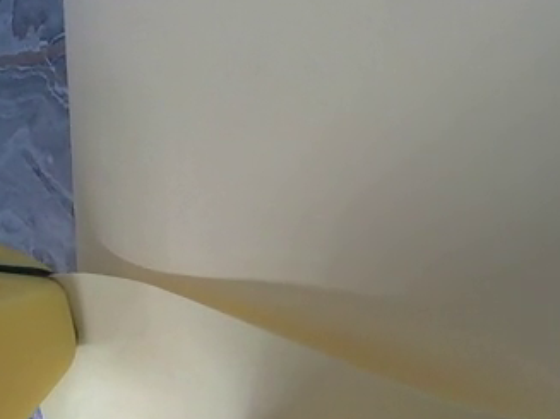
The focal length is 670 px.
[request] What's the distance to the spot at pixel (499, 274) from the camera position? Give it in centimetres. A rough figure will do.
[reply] 8cm
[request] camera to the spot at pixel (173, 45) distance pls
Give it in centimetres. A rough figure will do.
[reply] 10cm
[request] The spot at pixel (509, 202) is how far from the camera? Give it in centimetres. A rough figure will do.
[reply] 7cm
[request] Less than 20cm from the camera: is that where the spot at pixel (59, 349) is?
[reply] Yes
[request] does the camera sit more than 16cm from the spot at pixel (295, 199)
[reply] No
